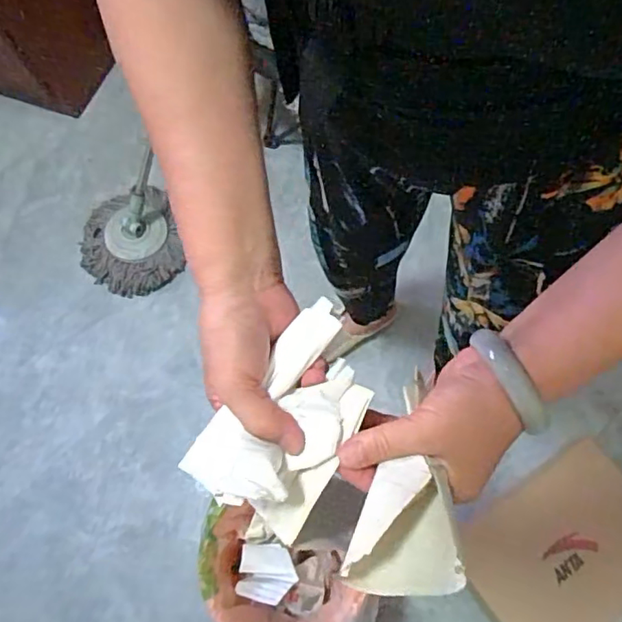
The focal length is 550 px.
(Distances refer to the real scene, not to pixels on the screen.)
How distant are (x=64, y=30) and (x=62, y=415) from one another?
3.011ft

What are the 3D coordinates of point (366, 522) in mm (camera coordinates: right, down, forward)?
(30, 115, 299)

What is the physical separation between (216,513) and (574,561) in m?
0.629

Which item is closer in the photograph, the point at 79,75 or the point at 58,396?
the point at 58,396

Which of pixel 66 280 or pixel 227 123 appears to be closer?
pixel 227 123

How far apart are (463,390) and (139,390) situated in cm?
106.2

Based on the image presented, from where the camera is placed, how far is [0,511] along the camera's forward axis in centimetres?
118.8

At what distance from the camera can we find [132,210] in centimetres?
131.7

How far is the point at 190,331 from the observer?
1.312 m

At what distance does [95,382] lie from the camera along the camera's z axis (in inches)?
50.54

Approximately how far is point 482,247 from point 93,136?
126.0 cm

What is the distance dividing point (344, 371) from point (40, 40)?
1.326 meters

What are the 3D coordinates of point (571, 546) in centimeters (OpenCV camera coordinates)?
(46.1, 41.7, 97.9)

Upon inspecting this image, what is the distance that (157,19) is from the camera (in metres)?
0.332

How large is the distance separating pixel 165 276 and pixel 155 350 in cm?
18.7

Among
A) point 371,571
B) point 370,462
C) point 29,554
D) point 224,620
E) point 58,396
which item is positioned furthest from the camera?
point 58,396

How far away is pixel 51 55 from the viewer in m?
1.343

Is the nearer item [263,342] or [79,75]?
[263,342]

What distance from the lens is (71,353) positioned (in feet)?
4.307

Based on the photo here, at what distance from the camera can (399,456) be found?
0.335 m

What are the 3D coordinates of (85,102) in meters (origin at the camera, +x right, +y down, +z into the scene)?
(-0.597, -0.552, 1.465)

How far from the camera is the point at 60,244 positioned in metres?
1.389

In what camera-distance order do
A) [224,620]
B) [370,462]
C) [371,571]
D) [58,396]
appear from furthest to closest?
[58,396]
[224,620]
[370,462]
[371,571]
